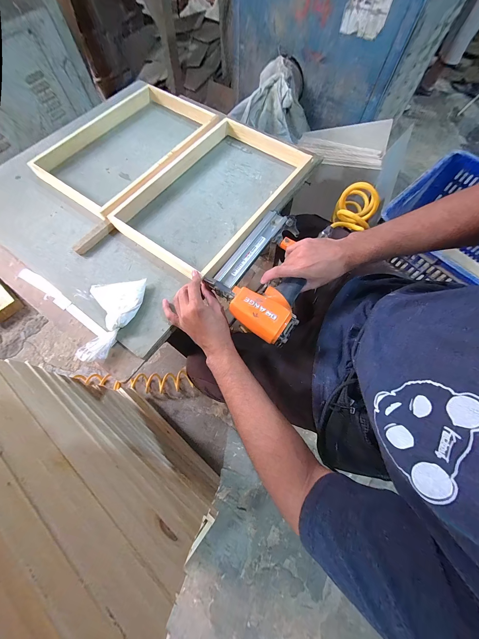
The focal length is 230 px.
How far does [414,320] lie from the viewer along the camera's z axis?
300 mm

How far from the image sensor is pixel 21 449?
0.240 metres

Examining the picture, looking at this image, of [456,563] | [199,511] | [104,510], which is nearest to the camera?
[456,563]

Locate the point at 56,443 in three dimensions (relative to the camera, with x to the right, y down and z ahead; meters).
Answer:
(-0.227, 0.154, 0.286)

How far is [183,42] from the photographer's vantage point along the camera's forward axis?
113.7 centimetres

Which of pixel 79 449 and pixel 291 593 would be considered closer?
pixel 79 449

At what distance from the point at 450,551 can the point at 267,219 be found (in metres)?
0.470

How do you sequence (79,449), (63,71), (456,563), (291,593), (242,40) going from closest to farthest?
(456,563), (79,449), (291,593), (242,40), (63,71)

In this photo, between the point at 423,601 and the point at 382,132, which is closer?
the point at 423,601

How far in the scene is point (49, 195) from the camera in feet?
1.691

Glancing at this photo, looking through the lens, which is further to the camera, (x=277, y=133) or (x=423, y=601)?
(x=277, y=133)

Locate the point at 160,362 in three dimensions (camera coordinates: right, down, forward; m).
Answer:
(-0.282, 0.154, 0.828)

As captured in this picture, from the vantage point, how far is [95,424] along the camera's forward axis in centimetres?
38.8

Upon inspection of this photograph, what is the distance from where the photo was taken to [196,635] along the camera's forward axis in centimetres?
58.6

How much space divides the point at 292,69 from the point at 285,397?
0.902m

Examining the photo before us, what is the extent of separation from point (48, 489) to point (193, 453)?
0.509 meters

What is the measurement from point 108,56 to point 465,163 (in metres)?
1.771

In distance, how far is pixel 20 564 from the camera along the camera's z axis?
0.518 ft

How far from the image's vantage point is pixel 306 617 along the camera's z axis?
0.593 meters

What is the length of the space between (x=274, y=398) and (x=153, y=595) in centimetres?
29.4

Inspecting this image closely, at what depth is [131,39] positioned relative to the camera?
1308 millimetres

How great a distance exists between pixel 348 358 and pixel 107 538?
1.253 feet

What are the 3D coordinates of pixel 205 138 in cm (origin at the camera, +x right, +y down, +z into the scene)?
(-8.1, -43.1, 54.8)
